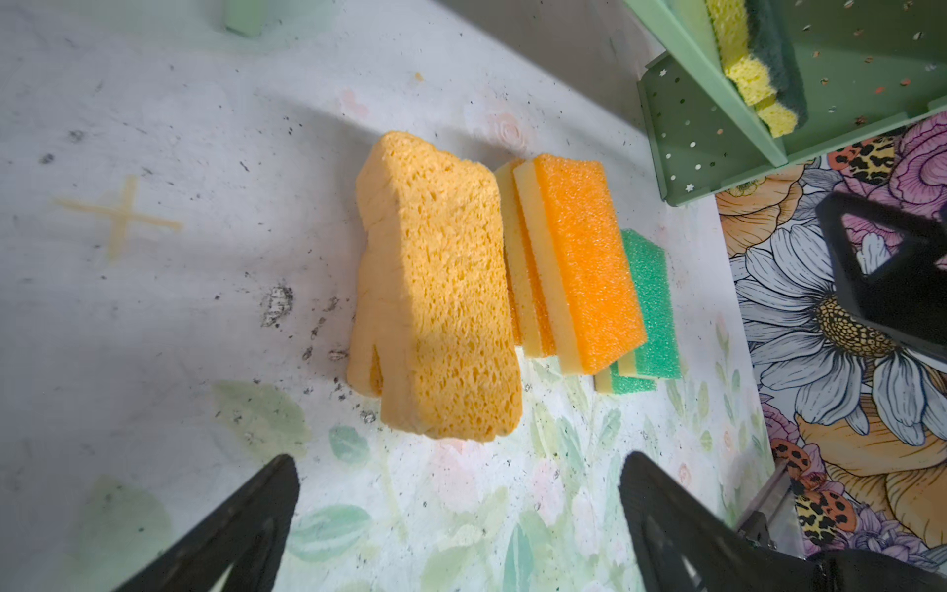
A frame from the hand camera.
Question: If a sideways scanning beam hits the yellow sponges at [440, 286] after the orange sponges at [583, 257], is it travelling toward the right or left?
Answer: left

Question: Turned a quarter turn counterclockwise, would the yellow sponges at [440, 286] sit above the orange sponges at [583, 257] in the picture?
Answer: no

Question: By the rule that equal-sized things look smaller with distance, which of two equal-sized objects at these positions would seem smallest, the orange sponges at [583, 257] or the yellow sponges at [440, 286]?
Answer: the orange sponges

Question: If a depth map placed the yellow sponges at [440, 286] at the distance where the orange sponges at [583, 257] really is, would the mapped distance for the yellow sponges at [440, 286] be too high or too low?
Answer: too high

